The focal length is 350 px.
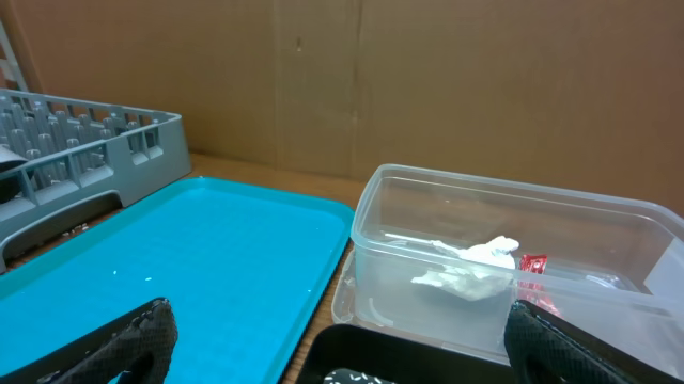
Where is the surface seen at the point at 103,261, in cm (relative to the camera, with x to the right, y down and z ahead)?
(-26.5, 8.1, 38.7)

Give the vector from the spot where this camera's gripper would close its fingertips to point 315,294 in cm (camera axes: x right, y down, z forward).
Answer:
(-2.3, 7.2, 25.8)

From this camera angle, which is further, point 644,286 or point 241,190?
point 241,190

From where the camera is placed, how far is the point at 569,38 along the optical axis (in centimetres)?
47.2

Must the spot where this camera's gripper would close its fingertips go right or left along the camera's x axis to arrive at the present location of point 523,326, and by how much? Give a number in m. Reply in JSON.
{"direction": "right", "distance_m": 0.047}

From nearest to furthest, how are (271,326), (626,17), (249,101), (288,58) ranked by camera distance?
(271,326) < (626,17) < (288,58) < (249,101)

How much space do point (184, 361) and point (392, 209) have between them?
0.937ft

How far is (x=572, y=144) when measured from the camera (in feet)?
1.72

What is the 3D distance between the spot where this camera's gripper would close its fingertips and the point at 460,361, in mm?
206

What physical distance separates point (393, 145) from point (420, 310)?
35.3 cm

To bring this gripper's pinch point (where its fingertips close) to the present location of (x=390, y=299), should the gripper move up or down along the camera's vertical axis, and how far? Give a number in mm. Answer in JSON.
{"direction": "down", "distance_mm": 65}

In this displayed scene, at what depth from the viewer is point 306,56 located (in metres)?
0.58

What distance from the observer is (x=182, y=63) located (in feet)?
2.16

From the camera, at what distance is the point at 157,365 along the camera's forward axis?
86 mm

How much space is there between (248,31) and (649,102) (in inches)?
24.21

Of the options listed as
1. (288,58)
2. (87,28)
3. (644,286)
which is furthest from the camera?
(87,28)

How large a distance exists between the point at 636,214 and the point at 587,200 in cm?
4.8

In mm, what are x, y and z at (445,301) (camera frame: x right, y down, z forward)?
(88, 92, 287)

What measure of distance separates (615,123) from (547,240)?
22.6 cm

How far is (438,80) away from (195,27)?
1.444 feet

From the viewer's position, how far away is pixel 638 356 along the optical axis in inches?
10.10

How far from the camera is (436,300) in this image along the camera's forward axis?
0.29 meters

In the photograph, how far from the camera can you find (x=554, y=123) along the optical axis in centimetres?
51.9

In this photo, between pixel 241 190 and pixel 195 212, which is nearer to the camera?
pixel 195 212

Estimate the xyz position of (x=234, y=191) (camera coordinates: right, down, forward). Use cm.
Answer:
(-16.8, 0.2, 55.8)

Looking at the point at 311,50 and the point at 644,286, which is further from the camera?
the point at 311,50

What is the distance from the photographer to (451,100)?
1.797ft
